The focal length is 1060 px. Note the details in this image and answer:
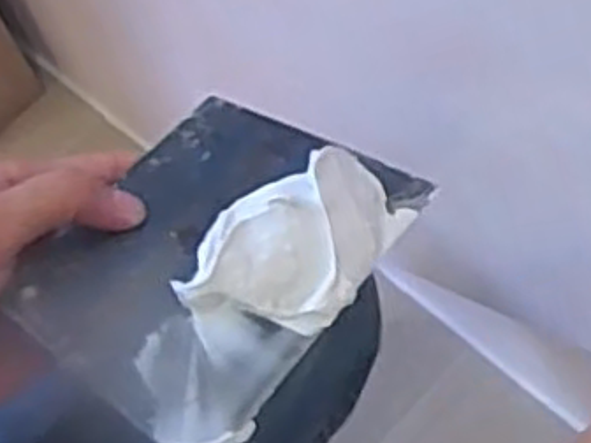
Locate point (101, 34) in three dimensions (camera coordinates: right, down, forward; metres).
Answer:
(-0.134, -0.130, 0.760)

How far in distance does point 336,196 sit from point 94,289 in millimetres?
91

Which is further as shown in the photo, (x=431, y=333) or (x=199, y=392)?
(x=431, y=333)

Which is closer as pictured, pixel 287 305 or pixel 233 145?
pixel 287 305

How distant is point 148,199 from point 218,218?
3.7cm

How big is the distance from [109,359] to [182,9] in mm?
381

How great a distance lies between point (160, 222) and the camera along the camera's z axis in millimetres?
396

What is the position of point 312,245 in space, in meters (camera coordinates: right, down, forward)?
(0.006, 0.008, 0.374)

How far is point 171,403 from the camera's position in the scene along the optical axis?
13.78 inches

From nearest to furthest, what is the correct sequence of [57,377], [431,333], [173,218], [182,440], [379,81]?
[182,440], [173,218], [57,377], [379,81], [431,333]

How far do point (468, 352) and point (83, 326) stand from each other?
21.07 inches

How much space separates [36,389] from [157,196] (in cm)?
16.4

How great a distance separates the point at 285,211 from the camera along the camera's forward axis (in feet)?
1.23

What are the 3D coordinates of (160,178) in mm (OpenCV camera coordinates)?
(-50, -16, 410)

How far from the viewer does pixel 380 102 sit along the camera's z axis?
62.1 cm

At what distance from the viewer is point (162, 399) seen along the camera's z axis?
0.35 metres

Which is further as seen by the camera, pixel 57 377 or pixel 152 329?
pixel 57 377

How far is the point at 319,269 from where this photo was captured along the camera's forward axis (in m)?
0.37

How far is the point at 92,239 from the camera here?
1.292 feet

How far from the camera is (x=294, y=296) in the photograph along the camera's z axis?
0.37 metres

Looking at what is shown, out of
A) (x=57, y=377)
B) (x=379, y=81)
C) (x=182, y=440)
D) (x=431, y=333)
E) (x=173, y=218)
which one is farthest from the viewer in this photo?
(x=431, y=333)

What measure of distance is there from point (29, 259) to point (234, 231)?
74 millimetres

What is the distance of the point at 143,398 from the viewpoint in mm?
352
